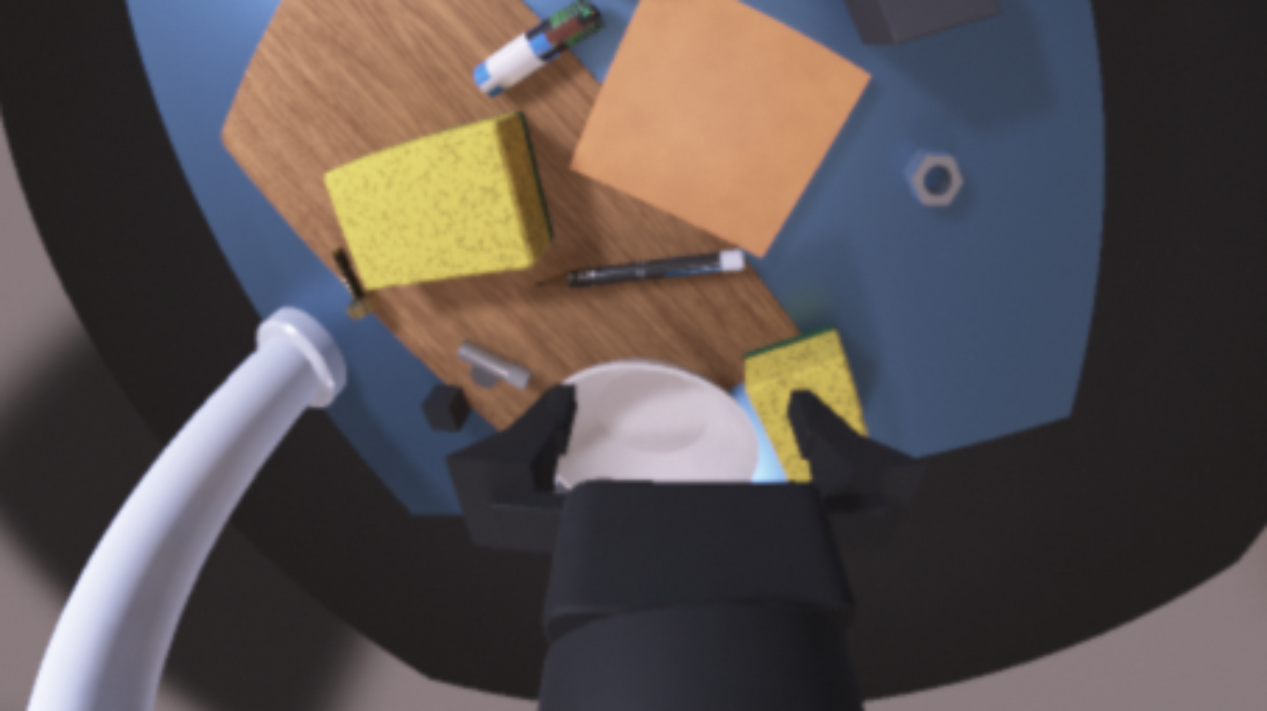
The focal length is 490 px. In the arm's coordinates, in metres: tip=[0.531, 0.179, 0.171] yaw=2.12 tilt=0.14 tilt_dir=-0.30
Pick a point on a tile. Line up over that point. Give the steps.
Tile: at (715, 112)
Where the gripper would land: (700, 246)
Gap right in the picture ≈ 0.004 m
Gap up in the picture ≈ 0.073 m
Picture right, in the arm's axes = (cos(yaw), sin(yaw)) = (cos(2.12), sin(2.12)) = (-0.522, 0.853)
Picture up, in the arm's axes = (-sin(yaw), cos(yaw)) = (-0.853, -0.522)
Move = gap right × picture right + gap up × picture up = 0.004 × (-0.522, 0.853) + 0.073 × (-0.853, -0.522) = (-0.064, -0.035) m
Goal = tip + move = (0.531, 0.179) + (-0.064, -0.035) = (0.467, 0.144) m
Length of the move = √((-0.064)² + (-0.035)²) = 0.073 m
Already lined up (within 0.02 m)? 0.073 ≥ 0.02, so no
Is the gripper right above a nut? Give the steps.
Nut: at (941, 185)
Where the gripper would land: (700, 246)
Gap right in the picture ≈ 0.124 m
Gap up in the picture ≈ 0.052 m
Picture right, in the arm's axes = (cos(yaw), sin(yaw)) = (cos(2.12), sin(2.12)) = (-0.522, 0.853)
Picture up, in the arm's axes = (-sin(yaw), cos(yaw)) = (-0.853, -0.522)
Move = gap right × picture right + gap up × picture up = 0.124 × (-0.522, 0.853) + 0.052 × (-0.853, -0.522) = (-0.109, 0.079) m
Goal = tip + move = (0.531, 0.179) + (-0.109, 0.079) = (0.422, 0.258) m
Length of the move = √((-0.109)² + 0.079²) = 0.135 m
Lined up (within 0.02 m)? 0.135 ≥ 0.02, so no
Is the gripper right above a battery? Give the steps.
Battery: at (540, 46)
Where the gripper would land: (700, 246)
Gap right in the picture ≈ -0.077 m
Gap up in the picture ≈ 0.104 m
Picture right, in the arm's axes = (cos(yaw), sin(yaw)) = (cos(2.12), sin(2.12)) = (-0.522, 0.853)
Picture up, in the arm's axes = (-sin(yaw), cos(yaw)) = (-0.853, -0.522)
Move = gap right × picture right + gap up × picture up = -0.077 × (-0.522, 0.853) + 0.104 × (-0.853, -0.522) = (-0.049, -0.120) m
Goal = tip + move = (0.531, 0.179) + (-0.049, -0.120) = (0.482, 0.059) m
Length of the move = √((-0.049)² + (-0.120)²) = 0.130 m
Lined up (within 0.02 m)? 0.130 ≥ 0.02, so no
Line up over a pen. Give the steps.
Pen: at (648, 269)
Where the gripper would land: (700, 246)
Gap right in the picture ≈ -0.026 m
Gap up in the picture ≈ -0.011 m
Picture right, in the arm's axes = (cos(yaw), sin(yaw)) = (cos(2.12), sin(2.12)) = (-0.522, 0.853)
Picture up, in the arm's axes = (-sin(yaw), cos(yaw)) = (-0.853, -0.522)
Move = gap right × picture right + gap up × picture up = -0.026 × (-0.522, 0.853) + (-0.011) × (-0.853, -0.522) = (0.023, -0.016) m
Goal = tip + move = (0.531, 0.179) + (0.023, -0.016) = (0.554, 0.163) m
Length of the move = √(0.023² + (-0.016)²) = 0.028 m
Already lined up (within 0.02 m)? 0.028 ≥ 0.02, so no
